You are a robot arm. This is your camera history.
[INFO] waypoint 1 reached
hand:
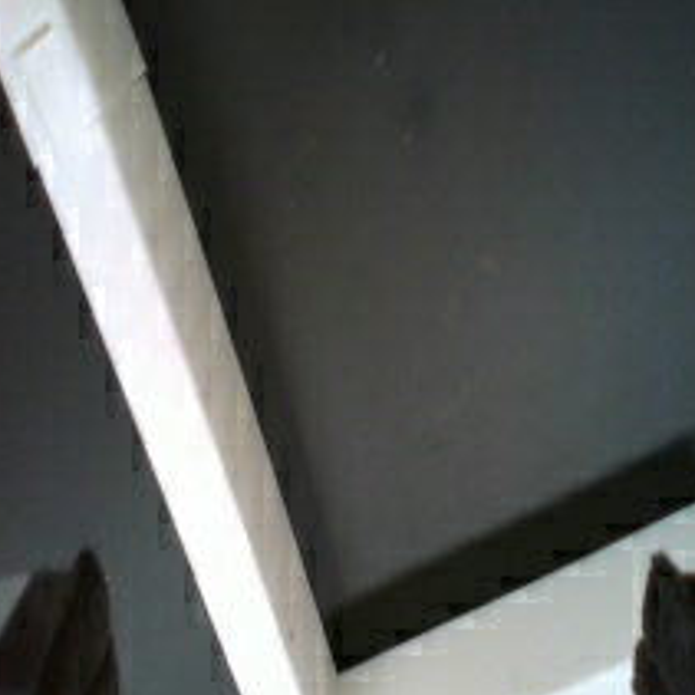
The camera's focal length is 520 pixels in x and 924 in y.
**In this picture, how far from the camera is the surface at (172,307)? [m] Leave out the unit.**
0.149

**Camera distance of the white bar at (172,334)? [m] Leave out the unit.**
0.149

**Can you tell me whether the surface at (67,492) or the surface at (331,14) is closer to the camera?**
surface at (331,14)

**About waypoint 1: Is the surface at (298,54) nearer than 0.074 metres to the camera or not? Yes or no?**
No.

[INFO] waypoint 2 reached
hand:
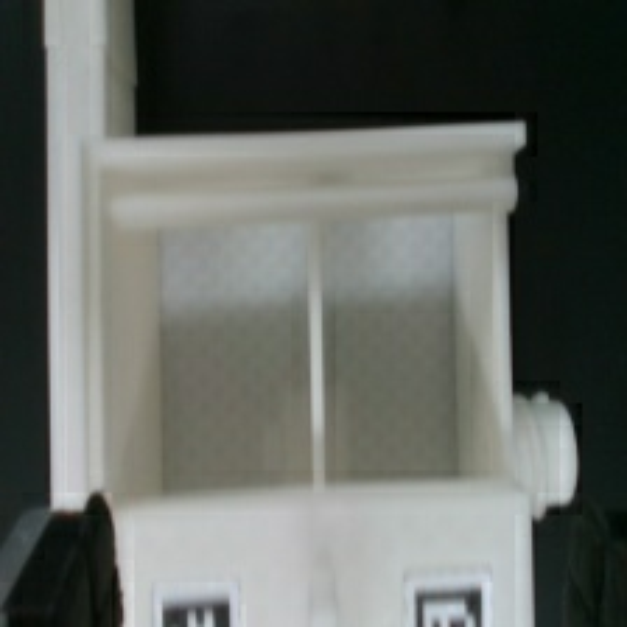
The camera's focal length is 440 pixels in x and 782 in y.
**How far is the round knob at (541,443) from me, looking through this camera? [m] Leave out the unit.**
0.152

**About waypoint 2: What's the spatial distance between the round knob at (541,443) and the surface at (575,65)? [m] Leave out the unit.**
0.102

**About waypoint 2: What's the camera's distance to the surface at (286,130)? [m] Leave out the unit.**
0.190

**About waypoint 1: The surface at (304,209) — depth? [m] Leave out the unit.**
0.167

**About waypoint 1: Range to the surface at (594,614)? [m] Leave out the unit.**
0.188

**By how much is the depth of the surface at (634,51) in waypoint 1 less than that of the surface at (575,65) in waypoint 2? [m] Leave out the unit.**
0.043

